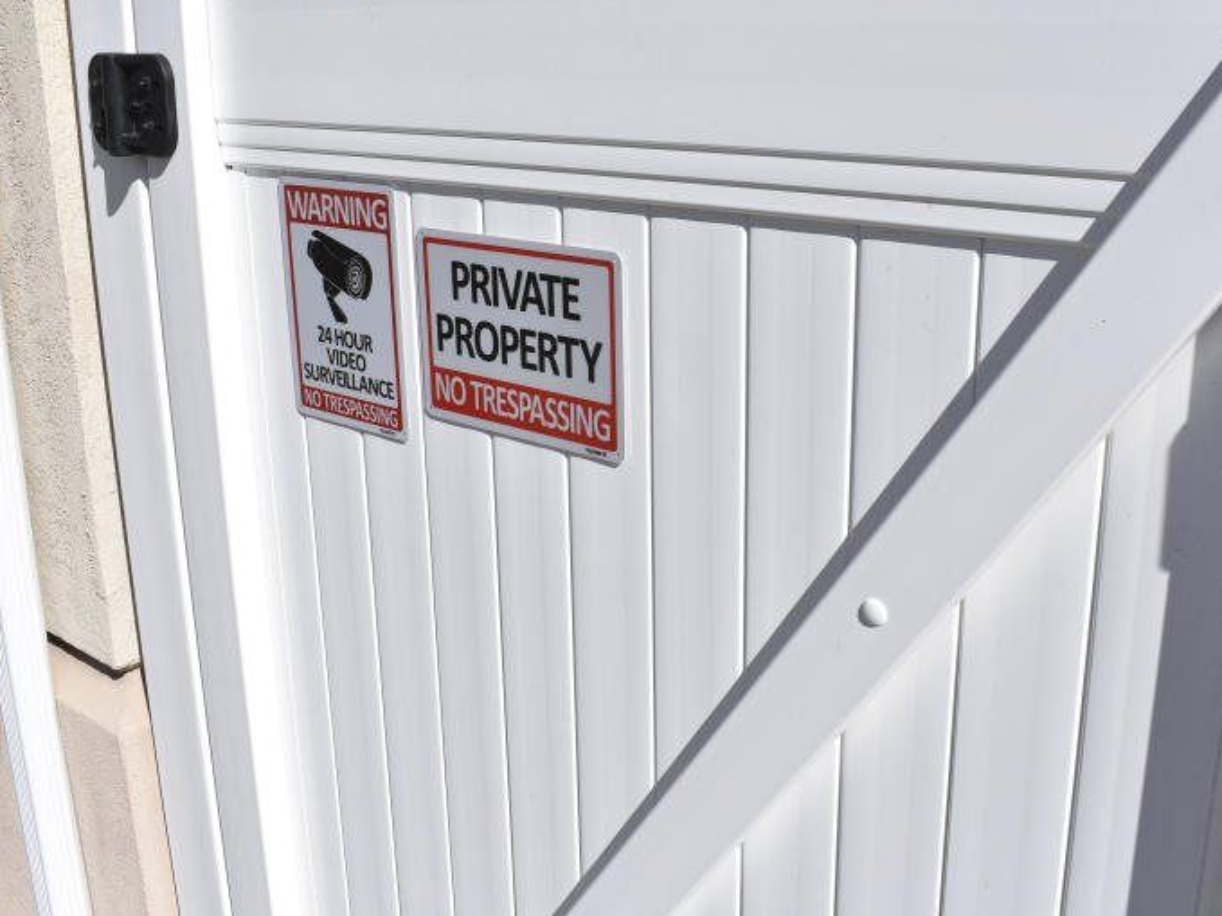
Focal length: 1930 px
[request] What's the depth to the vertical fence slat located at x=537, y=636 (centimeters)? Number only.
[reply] 192.7
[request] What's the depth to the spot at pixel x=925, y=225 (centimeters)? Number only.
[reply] 157.6
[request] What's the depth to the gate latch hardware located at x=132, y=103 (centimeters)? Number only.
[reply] 200.3
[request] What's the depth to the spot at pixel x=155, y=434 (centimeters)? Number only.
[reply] 211.5
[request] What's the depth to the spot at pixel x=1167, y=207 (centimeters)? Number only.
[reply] 145.9
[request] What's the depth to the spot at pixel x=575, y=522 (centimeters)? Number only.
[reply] 185.9
